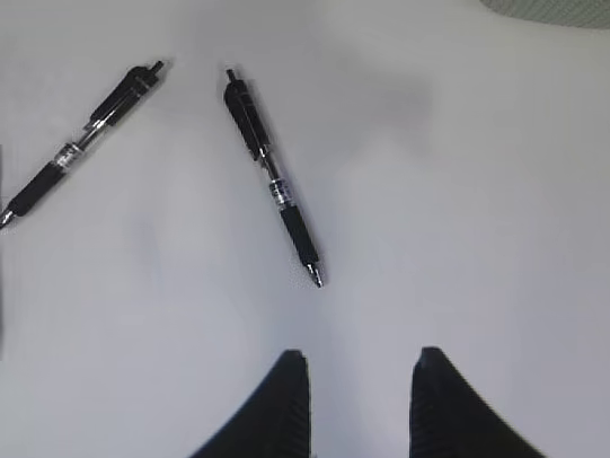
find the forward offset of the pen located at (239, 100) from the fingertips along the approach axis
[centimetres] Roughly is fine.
25
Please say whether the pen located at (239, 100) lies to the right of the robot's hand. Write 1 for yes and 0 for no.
0
